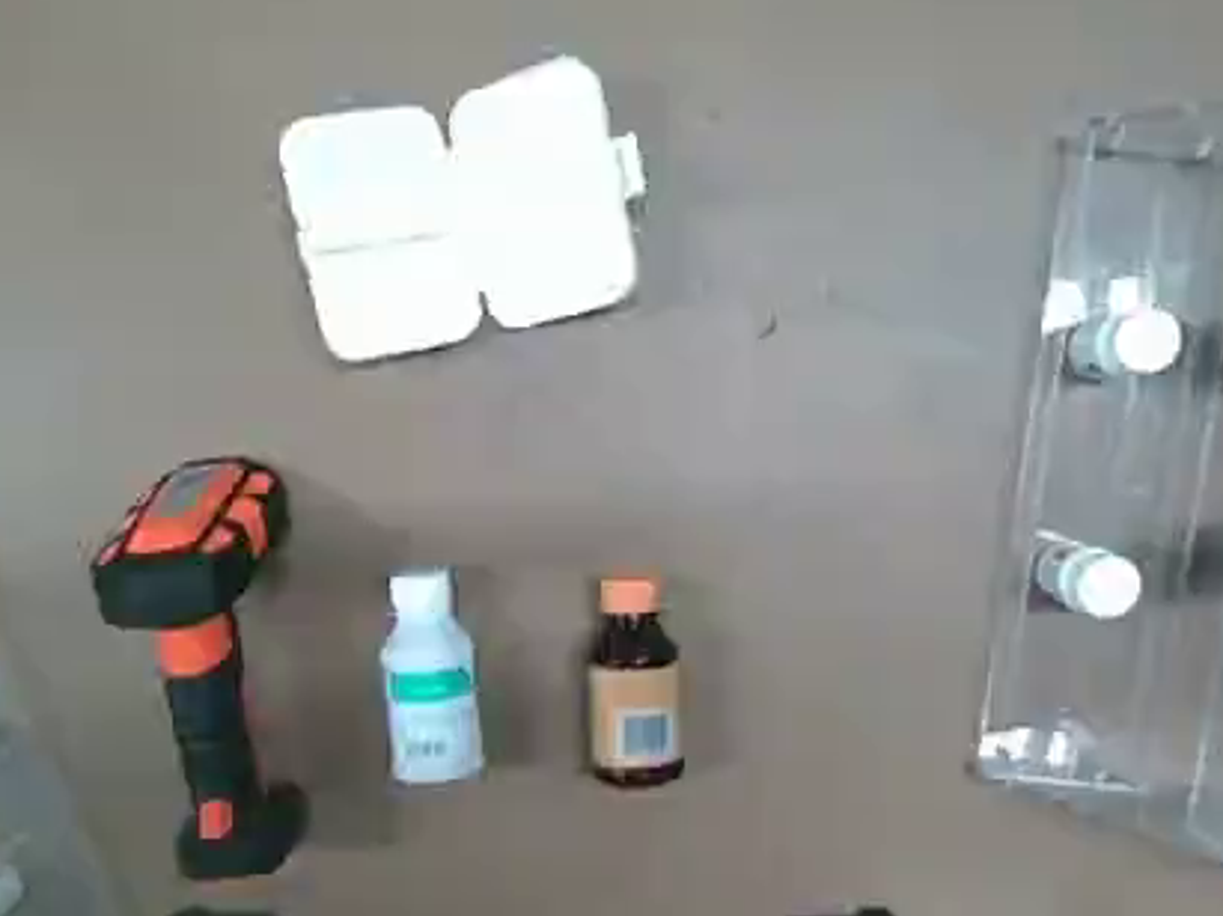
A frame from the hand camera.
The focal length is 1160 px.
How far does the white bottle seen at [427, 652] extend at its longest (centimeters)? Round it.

About 10 centimeters.

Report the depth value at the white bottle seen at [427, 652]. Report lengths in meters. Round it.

That's 0.54 meters.

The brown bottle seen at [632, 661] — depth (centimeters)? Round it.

Looks like 54 centimeters.

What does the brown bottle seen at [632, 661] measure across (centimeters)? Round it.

I'd put it at 4 centimeters.

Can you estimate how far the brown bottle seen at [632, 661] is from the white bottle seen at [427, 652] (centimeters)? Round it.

I'd say 10 centimeters.

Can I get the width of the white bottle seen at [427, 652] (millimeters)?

Probably around 42 millimeters.

